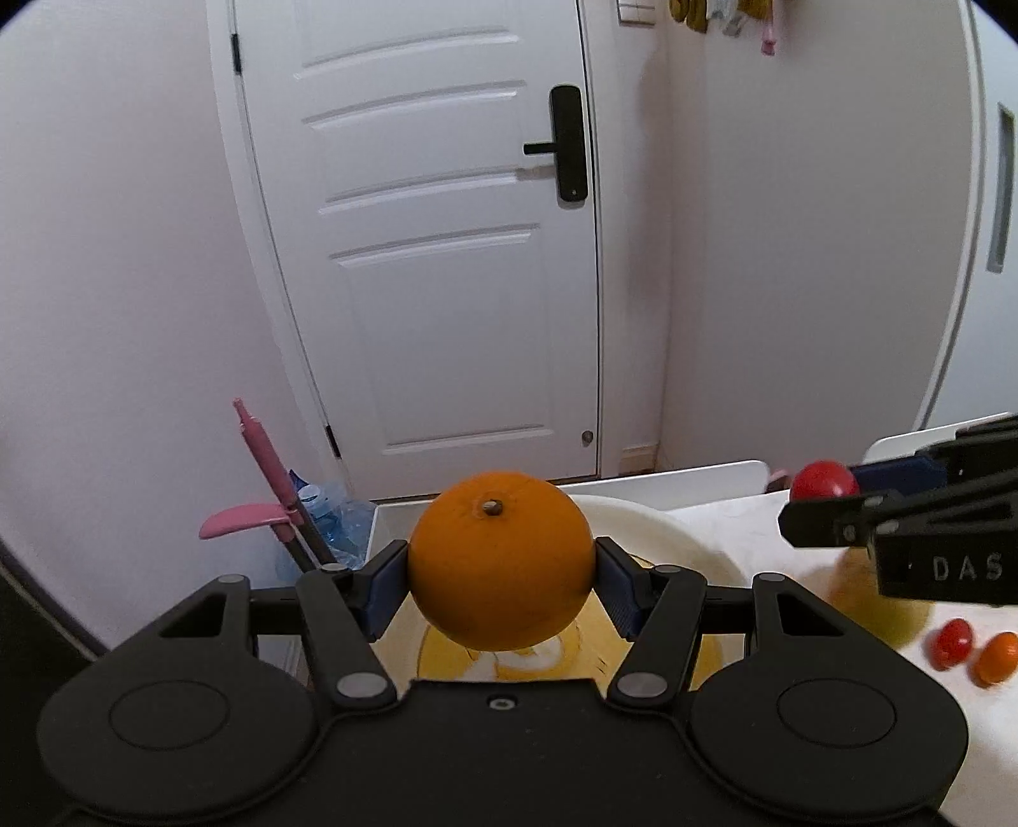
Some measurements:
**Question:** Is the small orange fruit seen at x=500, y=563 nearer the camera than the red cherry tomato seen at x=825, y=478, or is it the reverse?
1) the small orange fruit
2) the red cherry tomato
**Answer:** 1

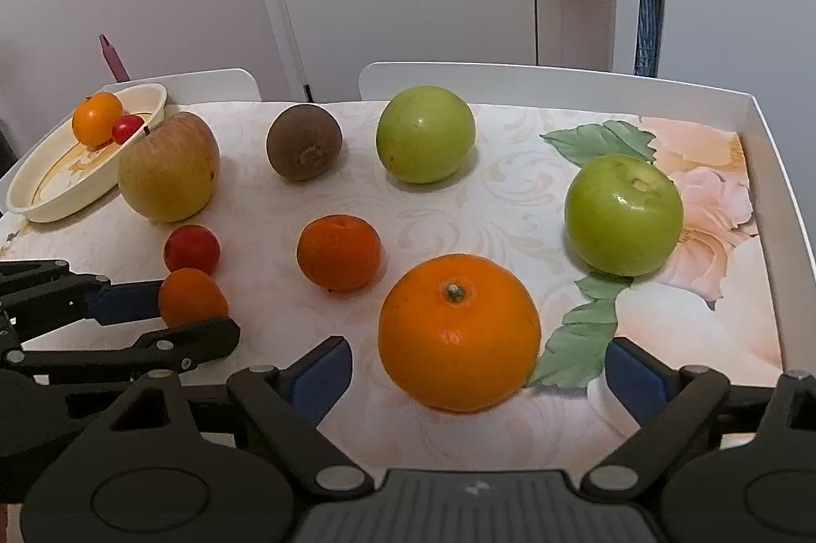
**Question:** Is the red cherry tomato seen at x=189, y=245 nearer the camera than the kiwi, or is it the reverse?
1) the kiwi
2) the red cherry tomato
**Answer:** 2

